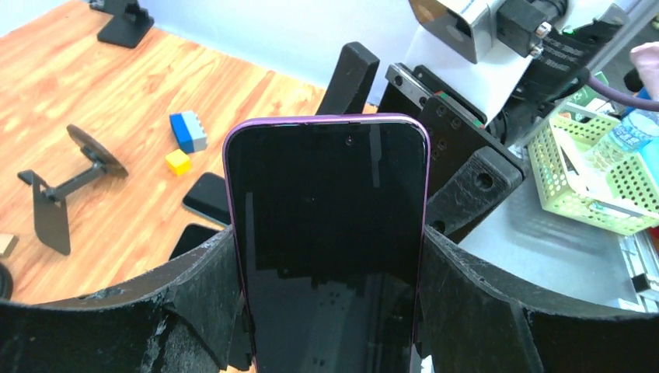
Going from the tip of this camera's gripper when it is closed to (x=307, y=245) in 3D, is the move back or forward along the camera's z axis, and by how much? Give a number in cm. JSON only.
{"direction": "back", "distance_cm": 2.7}

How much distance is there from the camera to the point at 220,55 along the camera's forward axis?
2.335 ft

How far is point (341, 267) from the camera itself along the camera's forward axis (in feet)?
0.411

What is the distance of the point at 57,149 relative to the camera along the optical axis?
49.9 centimetres

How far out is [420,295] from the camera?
5.24 inches

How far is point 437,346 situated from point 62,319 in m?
0.106

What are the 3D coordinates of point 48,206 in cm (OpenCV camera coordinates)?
(-35.4, 2.0, 40.9)

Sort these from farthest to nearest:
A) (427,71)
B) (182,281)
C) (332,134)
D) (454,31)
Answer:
1. (427,71)
2. (454,31)
3. (332,134)
4. (182,281)

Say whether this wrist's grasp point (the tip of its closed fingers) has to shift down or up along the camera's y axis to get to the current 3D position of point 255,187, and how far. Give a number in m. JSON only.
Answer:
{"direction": "up", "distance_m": 0.018}

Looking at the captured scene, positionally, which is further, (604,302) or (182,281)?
(604,302)

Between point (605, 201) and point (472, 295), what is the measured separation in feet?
2.277

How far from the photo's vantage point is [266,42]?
2.466 feet

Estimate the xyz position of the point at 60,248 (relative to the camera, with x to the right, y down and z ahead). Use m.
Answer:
(-0.332, 0.071, 0.400)

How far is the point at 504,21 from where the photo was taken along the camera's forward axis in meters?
0.131

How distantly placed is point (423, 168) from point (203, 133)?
0.496 meters

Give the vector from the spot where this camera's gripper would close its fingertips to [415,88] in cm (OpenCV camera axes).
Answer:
(4.5, -7.3, 3.3)

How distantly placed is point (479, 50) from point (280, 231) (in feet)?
0.386

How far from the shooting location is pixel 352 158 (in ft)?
0.375

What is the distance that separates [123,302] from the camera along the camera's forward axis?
6.2 cm

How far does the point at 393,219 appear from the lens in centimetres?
12.1

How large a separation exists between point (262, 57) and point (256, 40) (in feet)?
0.140

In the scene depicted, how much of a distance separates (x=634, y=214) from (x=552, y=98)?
601 millimetres

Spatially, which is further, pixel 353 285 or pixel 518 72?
pixel 518 72

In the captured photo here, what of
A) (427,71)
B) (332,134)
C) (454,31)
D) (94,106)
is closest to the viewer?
(332,134)

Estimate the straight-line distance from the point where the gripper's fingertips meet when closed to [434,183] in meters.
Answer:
0.068

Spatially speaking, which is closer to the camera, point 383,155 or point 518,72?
point 383,155

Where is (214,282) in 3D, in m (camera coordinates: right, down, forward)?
(-0.036, 0.028, 0.100)
